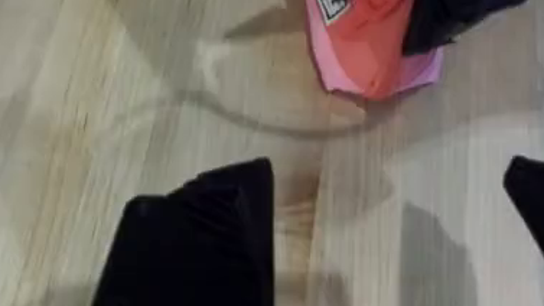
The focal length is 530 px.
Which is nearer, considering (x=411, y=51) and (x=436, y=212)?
(x=411, y=51)

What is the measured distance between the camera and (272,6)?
35.1 cm

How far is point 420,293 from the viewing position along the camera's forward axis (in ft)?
1.00

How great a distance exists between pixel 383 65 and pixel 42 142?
20.5cm

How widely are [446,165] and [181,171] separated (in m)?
0.16

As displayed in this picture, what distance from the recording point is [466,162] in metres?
0.33

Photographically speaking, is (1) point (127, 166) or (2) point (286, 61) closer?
(1) point (127, 166)

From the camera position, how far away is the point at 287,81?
0.34m

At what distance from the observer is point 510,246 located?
31.8 cm

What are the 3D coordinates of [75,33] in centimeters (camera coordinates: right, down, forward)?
(-12.6, -7.6, 33.4)

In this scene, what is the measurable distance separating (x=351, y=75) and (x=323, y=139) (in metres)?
0.04

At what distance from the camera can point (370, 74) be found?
0.993 feet

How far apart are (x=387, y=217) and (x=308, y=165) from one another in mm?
57

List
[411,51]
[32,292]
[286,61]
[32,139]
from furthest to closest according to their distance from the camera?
[286,61] → [32,139] → [32,292] → [411,51]

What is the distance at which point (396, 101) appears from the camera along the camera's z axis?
339mm

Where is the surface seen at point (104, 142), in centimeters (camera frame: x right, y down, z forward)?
(-10.1, -0.7, 31.6)

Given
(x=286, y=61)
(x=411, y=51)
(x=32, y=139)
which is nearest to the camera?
(x=411, y=51)

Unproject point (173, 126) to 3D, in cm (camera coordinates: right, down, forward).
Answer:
(-6.0, -1.7, 32.2)

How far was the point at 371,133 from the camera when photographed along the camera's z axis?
0.33 metres

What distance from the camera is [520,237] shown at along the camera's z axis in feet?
1.05

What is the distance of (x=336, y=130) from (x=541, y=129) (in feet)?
0.44

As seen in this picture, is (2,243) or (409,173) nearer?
(2,243)

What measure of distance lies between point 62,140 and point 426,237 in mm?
225
